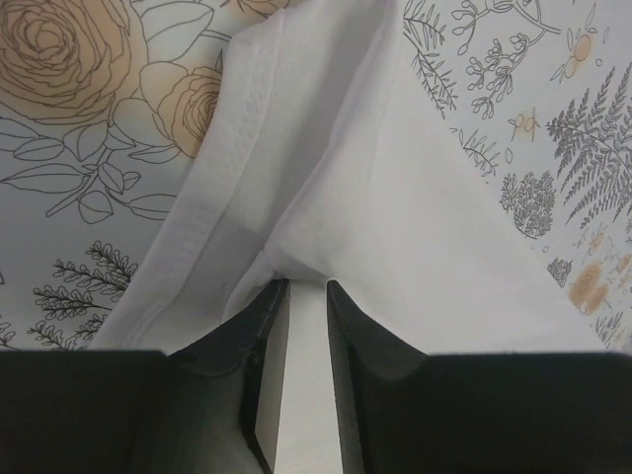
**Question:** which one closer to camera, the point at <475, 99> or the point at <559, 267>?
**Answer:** point at <475, 99>

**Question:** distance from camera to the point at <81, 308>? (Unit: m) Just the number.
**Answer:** 0.118

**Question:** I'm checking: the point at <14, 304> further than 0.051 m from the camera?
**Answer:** Yes

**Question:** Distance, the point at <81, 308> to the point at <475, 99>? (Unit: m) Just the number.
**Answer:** 0.169

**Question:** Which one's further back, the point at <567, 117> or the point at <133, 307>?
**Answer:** point at <567, 117>

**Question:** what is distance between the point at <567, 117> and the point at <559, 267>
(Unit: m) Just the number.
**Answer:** 0.112

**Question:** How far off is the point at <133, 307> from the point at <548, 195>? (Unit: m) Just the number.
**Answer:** 0.223

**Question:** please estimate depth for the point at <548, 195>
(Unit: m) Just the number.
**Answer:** 0.222

